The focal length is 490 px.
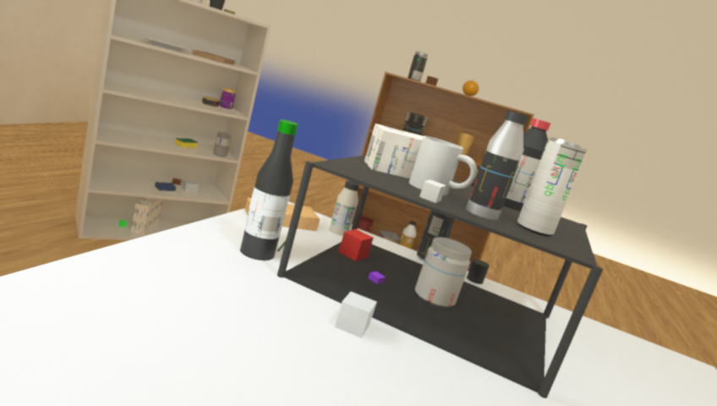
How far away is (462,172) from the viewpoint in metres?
2.453

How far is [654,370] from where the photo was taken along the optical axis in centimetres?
83.5

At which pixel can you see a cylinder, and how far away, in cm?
(478, 271), 99.4 cm

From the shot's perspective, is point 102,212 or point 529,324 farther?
point 102,212

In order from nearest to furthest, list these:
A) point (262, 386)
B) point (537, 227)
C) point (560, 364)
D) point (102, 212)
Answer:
1. point (262, 386)
2. point (560, 364)
3. point (537, 227)
4. point (102, 212)

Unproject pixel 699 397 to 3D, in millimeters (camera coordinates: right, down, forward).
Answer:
(542, 310, 781)

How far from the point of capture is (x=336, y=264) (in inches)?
34.64

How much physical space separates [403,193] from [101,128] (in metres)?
2.145

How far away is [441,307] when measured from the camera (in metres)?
0.827

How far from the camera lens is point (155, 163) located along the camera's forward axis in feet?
8.500

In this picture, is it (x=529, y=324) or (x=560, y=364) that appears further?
(x=529, y=324)

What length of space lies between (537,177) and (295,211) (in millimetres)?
356

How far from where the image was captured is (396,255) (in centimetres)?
101.1

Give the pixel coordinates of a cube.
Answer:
(355, 315)

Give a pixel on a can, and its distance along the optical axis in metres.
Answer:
[551,186], 0.675 metres

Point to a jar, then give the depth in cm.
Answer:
[443,272], 80.5 cm

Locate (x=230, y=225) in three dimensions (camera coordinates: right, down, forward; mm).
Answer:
(-243, 42, 931)

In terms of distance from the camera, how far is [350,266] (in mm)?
890

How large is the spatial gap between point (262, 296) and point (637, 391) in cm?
58.0

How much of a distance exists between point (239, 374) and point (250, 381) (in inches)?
0.59

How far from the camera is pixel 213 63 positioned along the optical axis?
229.2cm
